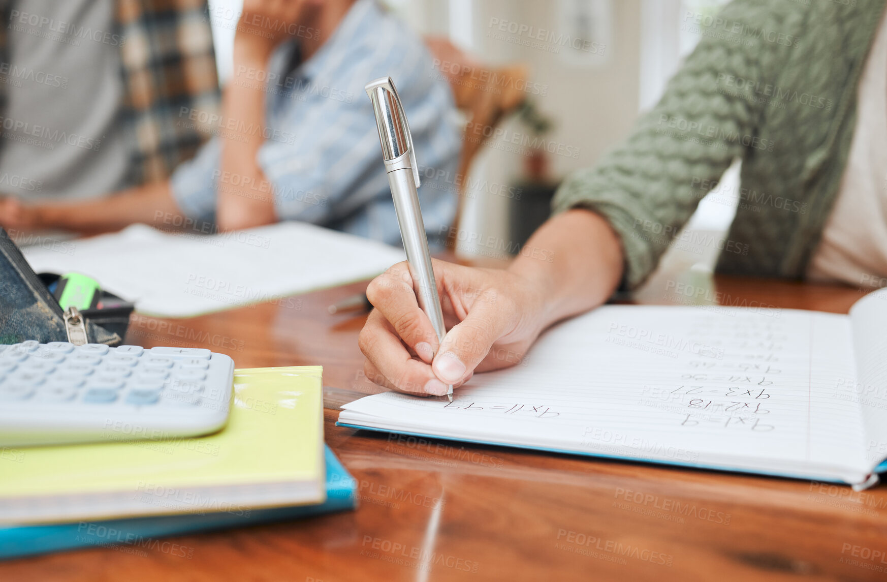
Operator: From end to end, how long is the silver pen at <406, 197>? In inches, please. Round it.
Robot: 5in
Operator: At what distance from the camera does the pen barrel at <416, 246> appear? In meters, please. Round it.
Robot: 0.38m
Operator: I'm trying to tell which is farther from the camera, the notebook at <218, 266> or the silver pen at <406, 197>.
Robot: The notebook
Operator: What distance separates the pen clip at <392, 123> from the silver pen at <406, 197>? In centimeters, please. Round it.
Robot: 3cm
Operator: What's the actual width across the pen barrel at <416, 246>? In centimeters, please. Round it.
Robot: 1cm
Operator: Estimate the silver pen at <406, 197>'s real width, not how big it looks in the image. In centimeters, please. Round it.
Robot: 1cm
